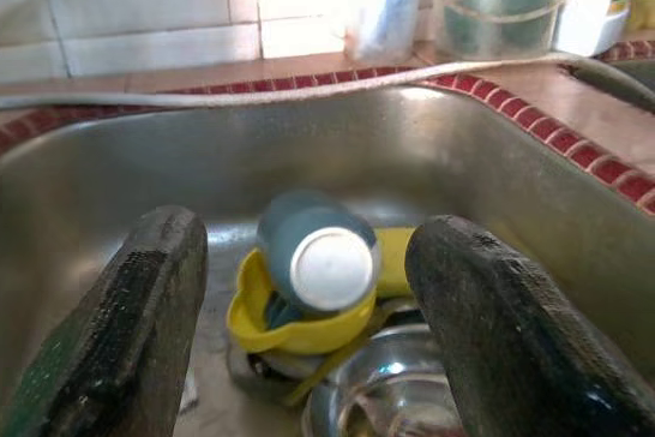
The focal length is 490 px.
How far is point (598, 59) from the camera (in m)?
0.46
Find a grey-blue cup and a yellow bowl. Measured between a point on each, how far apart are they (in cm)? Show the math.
Grey-blue cup: pixel (320, 251), depth ≈ 30.7 cm
Yellow bowl: pixel (304, 337), depth ≈ 33.0 cm
Difference across the image ≈ 6.2 cm
Depth difference = 33.0 - 30.7 = 2.3 cm
Straight-line distance = sqrt(difference across the image^2 + depth difference^2) = sqrt(6.2^2 + 2.3^2) = 6.6 cm
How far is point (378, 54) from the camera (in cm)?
43.6
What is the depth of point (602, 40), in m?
0.43
